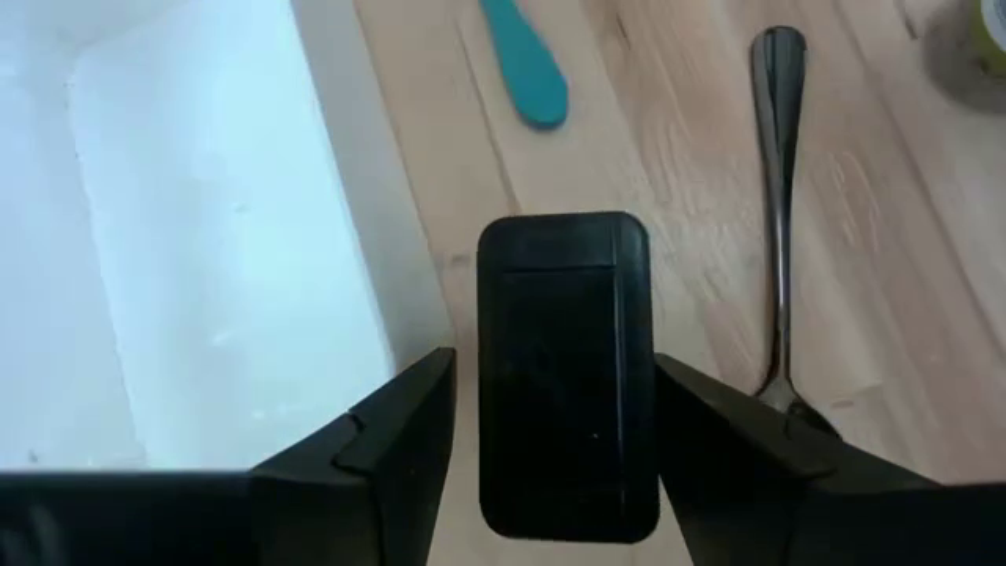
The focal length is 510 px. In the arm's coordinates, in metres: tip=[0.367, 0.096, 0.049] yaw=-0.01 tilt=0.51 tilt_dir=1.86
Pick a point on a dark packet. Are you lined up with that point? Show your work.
Dark packet: pixel (568, 378)
Spot straight below the gripper: (552, 370)
Offset right in the picture ~ 0.004 m
Offset up in the picture ~ 0.000 m
Picture right, in the arm's axes = (cos(yaw), sin(yaw)) = (cos(-0.01), sin(-0.01)) = (1.000, -0.010)
Picture up, in the arm's axes = (-sin(yaw), cos(yaw)) = (0.010, 1.000)
Move = offset right * picture right + offset up * picture up = 0.004 * (1.000, -0.010) + 0.000 * (0.010, 1.000) = (0.004, 0.000) m
New position = tip + move = (0.367, 0.096) + (0.004, 0.000) = (0.371, 0.096) m
Length of the move = sqrt(0.004**2 + 0.000**2) = 0.004 m
Lined up (within 0.02 m)? 0.004 < 0.02, so yes
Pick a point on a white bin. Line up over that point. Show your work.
White bin: pixel (206, 236)
Spot straight below the gripper: (552, 370)
Offset right in the picture ~ -0.133 m
Offset up in the picture ~ 0.046 m
Picture right, in the arm's axes = (cos(yaw), sin(yaw)) = (cos(-0.01), sin(-0.01)) = (1.000, -0.010)
Picture up, in the arm's axes = (-sin(yaw), cos(yaw)) = (0.010, 1.000)
Move = offset right * picture right + offset up * picture up = -0.133 * (1.000, -0.010) + 0.046 * (0.010, 1.000) = (-0.133, 0.047) m
New position = tip + move = (0.367, 0.096) + (-0.133, 0.047) = (0.234, 0.143) m
Length of the move = sqrt((-0.133)**2 + 0.047**2) = 0.141 m
Lined up already (within 0.02 m)? 0.141 >= 0.02, so no
